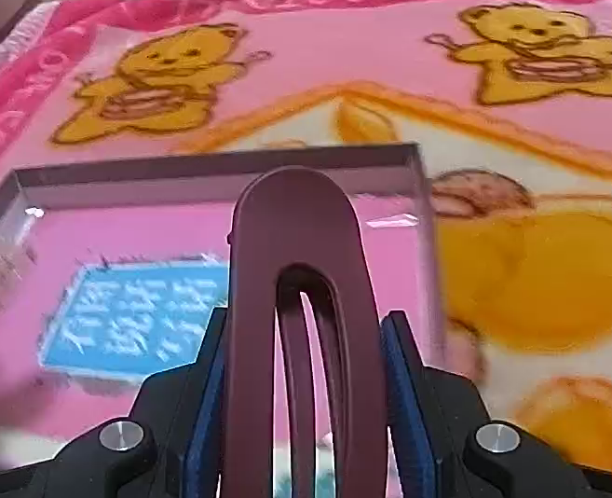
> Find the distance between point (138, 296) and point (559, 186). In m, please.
0.278
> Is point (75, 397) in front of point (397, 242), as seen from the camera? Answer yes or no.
yes
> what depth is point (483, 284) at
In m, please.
0.312
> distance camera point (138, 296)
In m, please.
0.330
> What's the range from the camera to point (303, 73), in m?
0.502
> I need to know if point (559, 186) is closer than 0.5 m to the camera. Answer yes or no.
yes
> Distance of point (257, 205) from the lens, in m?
0.128
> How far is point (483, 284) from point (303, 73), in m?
0.281
